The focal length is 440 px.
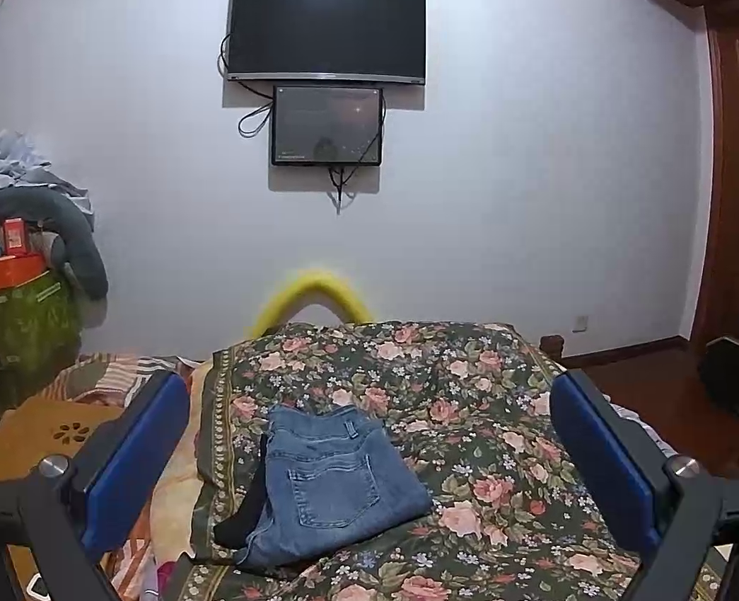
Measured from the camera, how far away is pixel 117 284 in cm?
152.2

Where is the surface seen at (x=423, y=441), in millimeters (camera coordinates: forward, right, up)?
(632, 80, -215)

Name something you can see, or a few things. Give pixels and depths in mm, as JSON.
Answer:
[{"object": "jeans", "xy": [329, 485], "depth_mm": 546}]

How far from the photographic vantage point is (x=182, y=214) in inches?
58.89

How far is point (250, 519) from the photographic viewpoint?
0.532 m

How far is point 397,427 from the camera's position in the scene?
0.744 m

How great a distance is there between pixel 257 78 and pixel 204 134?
288mm

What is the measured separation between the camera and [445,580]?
37.8 centimetres

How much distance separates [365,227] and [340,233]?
0.326 ft

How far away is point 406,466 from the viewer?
0.541m

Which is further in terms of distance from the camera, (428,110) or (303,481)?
(428,110)

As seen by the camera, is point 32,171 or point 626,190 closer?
point 32,171

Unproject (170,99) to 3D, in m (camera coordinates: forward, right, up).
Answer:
(1.356, -0.744, 0.723)

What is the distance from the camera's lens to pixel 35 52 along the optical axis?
1164mm

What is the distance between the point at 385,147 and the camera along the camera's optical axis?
1.550m

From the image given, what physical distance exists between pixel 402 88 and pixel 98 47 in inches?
48.46

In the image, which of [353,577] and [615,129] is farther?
[615,129]

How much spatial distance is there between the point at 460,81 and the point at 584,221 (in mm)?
858
